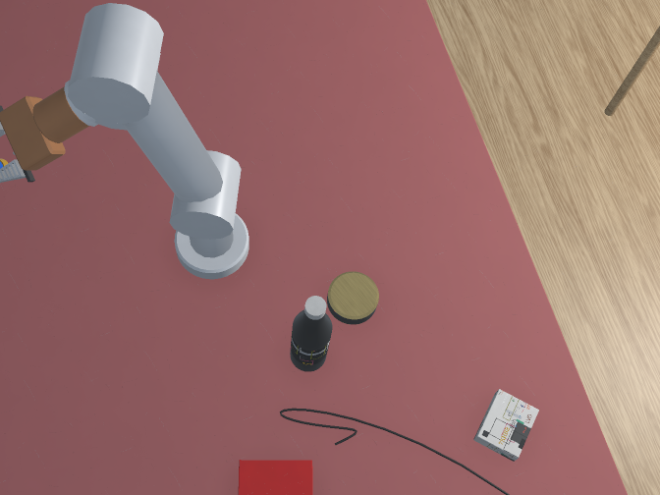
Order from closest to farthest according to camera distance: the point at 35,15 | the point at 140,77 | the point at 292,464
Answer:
the point at 140,77
the point at 292,464
the point at 35,15

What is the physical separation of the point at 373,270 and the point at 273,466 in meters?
0.390

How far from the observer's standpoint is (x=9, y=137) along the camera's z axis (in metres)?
1.241

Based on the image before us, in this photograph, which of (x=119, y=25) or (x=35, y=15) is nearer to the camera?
(x=119, y=25)

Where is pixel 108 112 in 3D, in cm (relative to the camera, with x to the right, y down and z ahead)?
(-26.3, -16.0, 101.9)

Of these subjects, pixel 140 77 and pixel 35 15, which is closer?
pixel 140 77

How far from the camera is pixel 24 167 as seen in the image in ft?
4.068

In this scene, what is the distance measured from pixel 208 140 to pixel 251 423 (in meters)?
0.524

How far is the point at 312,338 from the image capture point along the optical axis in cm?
126.7

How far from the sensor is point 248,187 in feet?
5.042

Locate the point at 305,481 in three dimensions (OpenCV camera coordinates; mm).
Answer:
(-35, 342, 1264)

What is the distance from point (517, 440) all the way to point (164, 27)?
997mm

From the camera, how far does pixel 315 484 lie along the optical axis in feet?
4.382

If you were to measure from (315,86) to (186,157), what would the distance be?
53.4 cm

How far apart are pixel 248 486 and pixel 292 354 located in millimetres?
223

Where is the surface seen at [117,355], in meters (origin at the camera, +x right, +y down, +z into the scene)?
(-0.345, 0.175, 1.396)

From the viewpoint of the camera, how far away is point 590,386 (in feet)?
7.333

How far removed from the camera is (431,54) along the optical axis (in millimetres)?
1681

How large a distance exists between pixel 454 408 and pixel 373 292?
0.746 feet

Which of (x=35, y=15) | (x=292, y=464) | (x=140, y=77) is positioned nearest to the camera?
(x=140, y=77)

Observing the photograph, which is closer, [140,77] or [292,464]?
[140,77]

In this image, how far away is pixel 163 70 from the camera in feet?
5.331

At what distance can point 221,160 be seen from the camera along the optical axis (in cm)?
129.0
